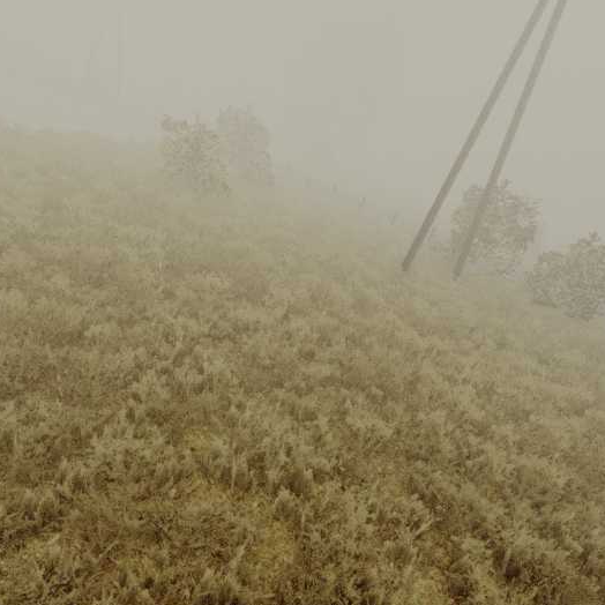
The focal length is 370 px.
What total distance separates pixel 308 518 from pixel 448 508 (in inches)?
72.0

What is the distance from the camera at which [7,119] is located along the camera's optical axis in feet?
61.5

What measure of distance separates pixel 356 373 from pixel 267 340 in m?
1.43

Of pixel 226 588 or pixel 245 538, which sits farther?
pixel 245 538

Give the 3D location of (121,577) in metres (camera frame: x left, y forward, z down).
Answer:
(1.32, 2.61, 2.01)

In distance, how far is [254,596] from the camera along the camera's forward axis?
2833 mm

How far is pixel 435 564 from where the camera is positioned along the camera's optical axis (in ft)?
11.6

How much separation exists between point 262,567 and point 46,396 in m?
2.91

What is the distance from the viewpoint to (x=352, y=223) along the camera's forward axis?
16.3 m

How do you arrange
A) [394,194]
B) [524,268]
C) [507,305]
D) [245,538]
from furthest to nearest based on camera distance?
[394,194] > [524,268] > [507,305] > [245,538]

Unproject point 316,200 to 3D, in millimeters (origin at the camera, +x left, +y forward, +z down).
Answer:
(-845, 21862, -5939)

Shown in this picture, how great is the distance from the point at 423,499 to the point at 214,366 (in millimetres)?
2948

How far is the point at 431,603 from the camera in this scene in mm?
3180

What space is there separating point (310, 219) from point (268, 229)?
11.8 ft

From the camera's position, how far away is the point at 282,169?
31748 millimetres

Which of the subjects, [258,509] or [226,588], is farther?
[258,509]

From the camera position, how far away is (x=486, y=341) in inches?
348

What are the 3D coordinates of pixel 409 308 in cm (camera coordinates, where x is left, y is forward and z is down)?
(-250, 863, 16)

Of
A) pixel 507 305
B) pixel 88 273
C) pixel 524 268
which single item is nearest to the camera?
pixel 88 273

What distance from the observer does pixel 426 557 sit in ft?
11.7

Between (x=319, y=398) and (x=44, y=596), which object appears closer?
(x=44, y=596)
